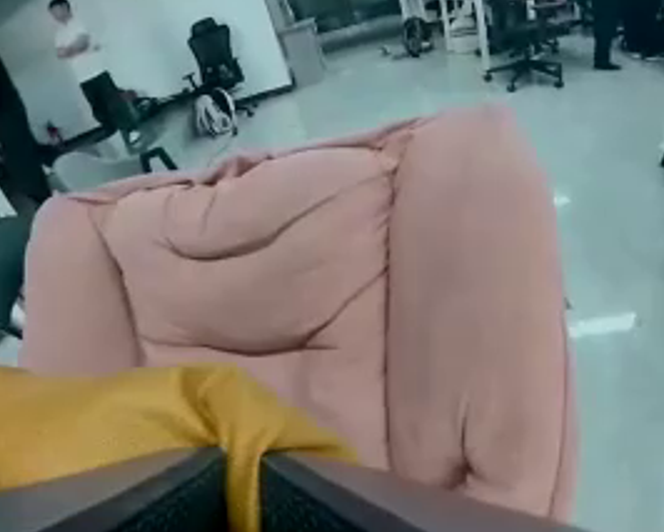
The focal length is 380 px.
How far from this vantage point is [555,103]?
8.124ft

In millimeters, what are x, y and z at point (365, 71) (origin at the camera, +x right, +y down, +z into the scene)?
(461, -2240, 4148)

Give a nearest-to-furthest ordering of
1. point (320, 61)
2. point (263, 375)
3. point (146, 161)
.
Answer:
point (263, 375) → point (146, 161) → point (320, 61)

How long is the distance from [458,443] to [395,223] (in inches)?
8.23

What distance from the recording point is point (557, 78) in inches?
107.65

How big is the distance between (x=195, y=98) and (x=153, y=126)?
0.62m

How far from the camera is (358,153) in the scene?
1.264 ft

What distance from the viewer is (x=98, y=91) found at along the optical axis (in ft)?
9.61

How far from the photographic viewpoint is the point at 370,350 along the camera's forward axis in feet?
1.37

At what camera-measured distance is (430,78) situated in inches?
134.73

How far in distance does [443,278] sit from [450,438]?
140 mm

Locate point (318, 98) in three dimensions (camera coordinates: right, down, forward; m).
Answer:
(-0.093, -1.733, 3.741)

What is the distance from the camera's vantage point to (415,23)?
4.30 metres

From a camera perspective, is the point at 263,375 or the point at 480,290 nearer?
the point at 480,290

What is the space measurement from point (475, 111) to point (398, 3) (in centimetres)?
577.9

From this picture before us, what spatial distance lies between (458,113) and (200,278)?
328mm

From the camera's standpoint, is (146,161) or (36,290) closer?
(36,290)

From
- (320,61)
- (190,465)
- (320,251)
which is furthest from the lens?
(320,61)

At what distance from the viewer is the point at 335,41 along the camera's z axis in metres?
4.99

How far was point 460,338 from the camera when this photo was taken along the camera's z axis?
321mm

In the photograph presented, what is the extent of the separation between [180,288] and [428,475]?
0.34m

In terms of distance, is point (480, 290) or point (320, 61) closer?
point (480, 290)

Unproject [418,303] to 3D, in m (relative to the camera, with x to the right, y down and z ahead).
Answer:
(0.081, 0.035, 0.360)
